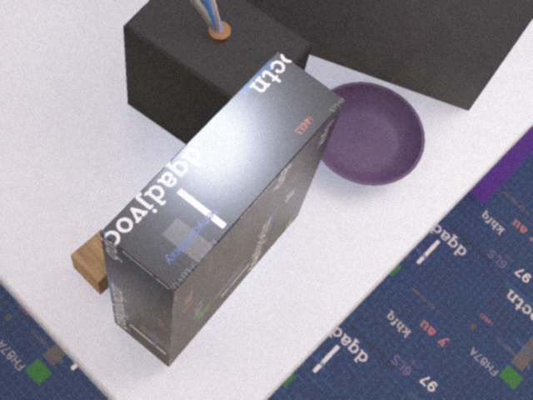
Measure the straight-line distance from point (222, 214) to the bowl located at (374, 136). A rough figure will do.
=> 301 mm
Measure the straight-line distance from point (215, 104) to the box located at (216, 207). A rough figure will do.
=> 166 mm
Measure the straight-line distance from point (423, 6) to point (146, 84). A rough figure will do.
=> 243 mm
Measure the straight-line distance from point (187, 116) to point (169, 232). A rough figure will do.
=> 221 mm
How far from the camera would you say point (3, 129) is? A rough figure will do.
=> 712 mm
